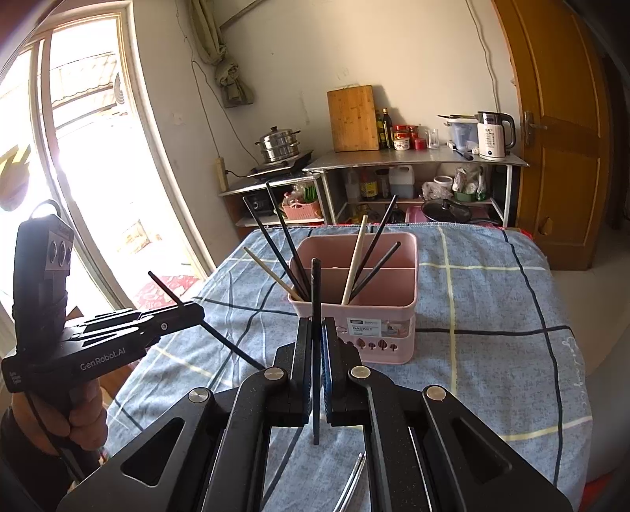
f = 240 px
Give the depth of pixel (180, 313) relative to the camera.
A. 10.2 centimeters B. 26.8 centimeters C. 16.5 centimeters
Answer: C
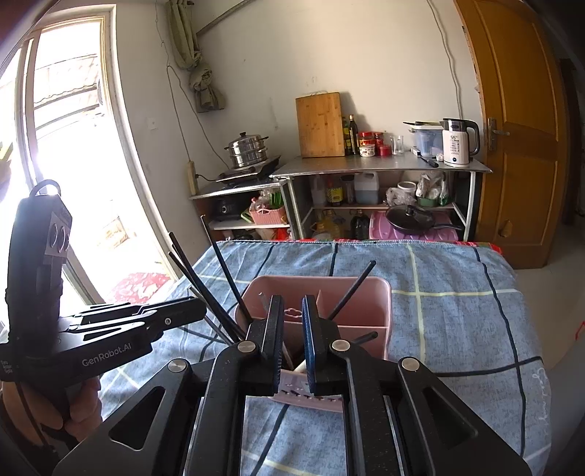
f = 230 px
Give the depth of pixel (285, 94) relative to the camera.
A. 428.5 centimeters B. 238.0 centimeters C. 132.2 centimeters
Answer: C
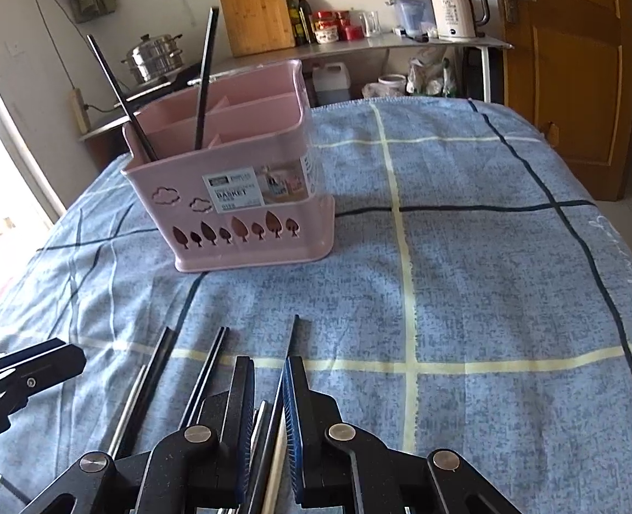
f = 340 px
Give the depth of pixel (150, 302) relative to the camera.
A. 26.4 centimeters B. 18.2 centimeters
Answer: A
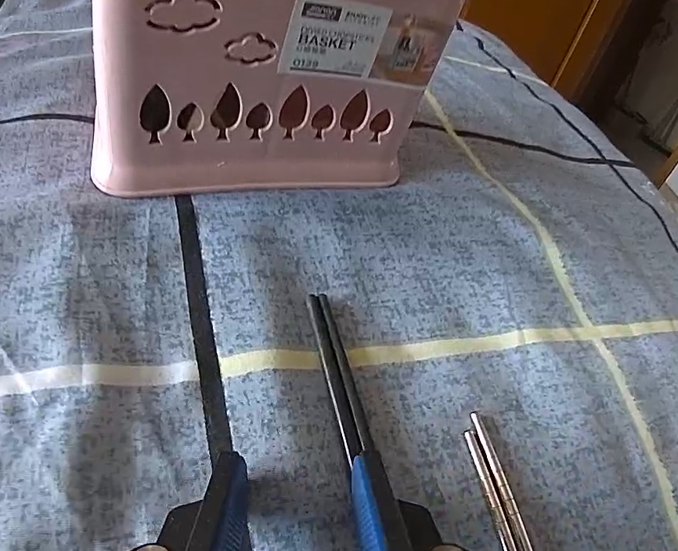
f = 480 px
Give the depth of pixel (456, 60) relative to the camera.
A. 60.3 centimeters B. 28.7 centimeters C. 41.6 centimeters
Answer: C
